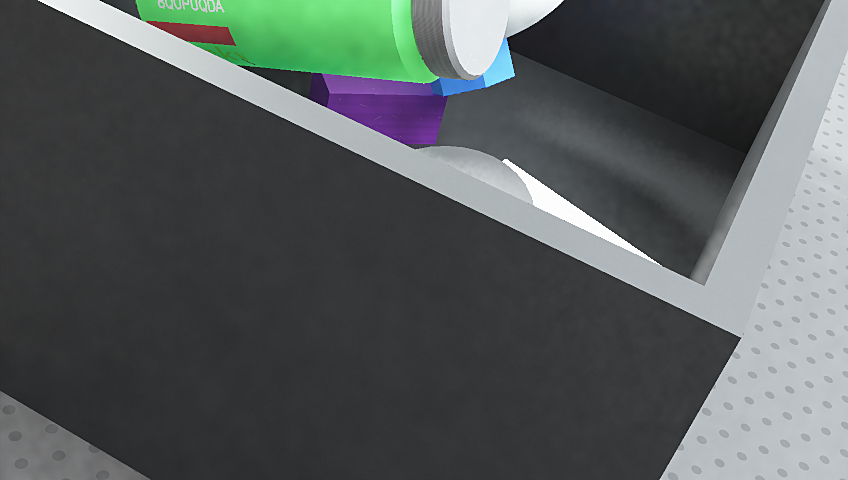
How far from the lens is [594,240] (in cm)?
25.0

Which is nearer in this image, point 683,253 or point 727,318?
point 727,318

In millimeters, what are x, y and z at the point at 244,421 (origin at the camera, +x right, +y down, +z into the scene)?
(-56, 57, 331)

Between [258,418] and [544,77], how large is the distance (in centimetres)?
38.0

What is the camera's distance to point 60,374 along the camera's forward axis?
0.365 meters

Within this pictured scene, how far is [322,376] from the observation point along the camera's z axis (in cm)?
30.4

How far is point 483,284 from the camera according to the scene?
0.259 meters

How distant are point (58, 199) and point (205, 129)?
0.069 m

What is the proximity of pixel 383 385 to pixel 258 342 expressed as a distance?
41 mm

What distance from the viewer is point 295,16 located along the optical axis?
38.3cm

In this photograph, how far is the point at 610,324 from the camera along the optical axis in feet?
0.815

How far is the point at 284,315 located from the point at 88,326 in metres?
0.083

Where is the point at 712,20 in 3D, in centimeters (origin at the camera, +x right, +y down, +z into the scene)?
(16.4, -12.5, 60.0)

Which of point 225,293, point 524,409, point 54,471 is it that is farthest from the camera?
point 54,471

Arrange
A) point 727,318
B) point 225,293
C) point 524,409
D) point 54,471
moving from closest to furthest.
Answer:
1. point 727,318
2. point 524,409
3. point 225,293
4. point 54,471

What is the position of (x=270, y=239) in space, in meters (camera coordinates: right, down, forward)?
(-0.041, 0.000, 0.285)

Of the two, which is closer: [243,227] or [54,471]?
[243,227]

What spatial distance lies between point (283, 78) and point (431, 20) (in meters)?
0.237

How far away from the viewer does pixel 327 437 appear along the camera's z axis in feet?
1.040

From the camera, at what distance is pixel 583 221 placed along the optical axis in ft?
1.369

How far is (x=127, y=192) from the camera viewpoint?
0.987 ft
